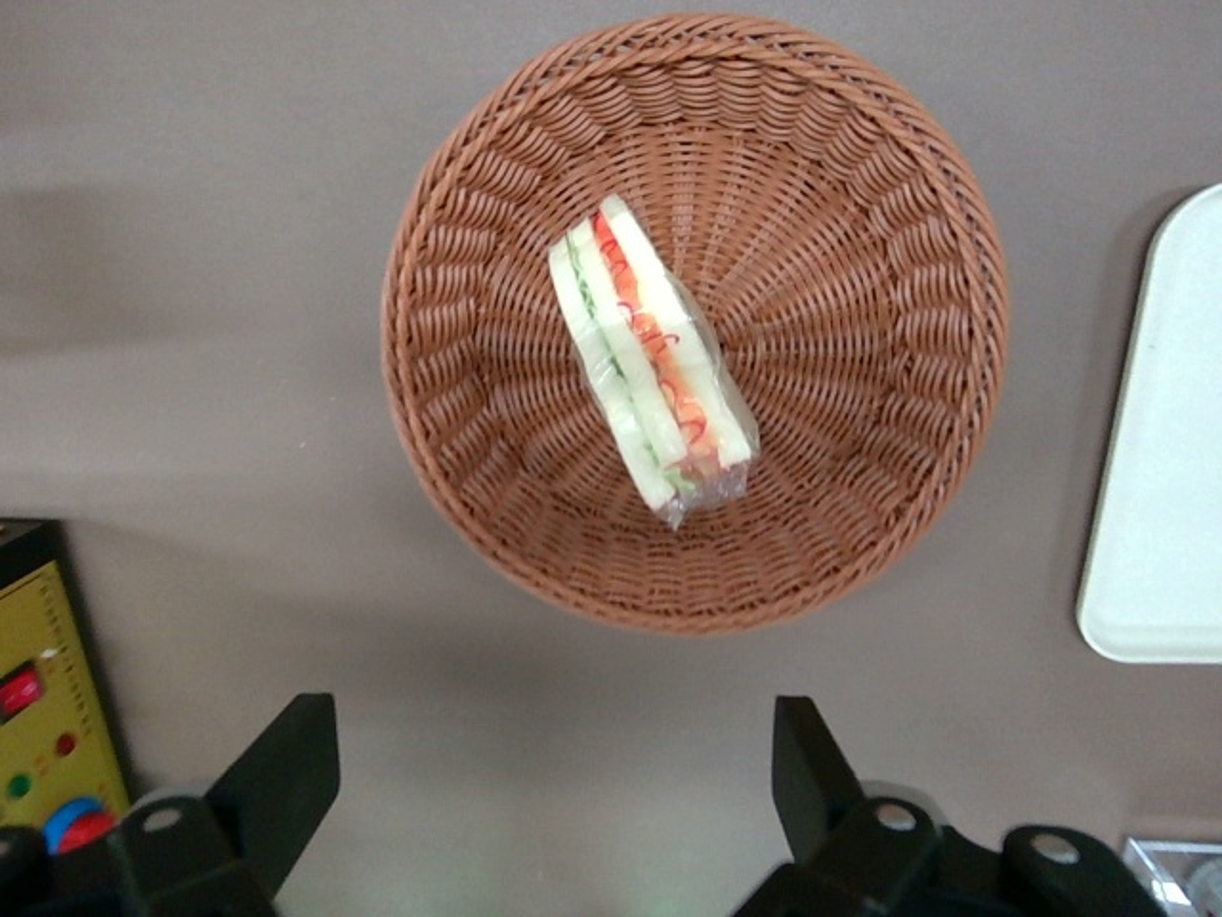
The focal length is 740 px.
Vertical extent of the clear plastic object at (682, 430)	13 centimeters
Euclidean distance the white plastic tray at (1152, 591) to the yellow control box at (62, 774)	68 centimeters
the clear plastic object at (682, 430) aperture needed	6 centimeters
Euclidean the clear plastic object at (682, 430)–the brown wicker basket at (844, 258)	15 centimeters
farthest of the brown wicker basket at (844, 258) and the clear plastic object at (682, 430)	the brown wicker basket
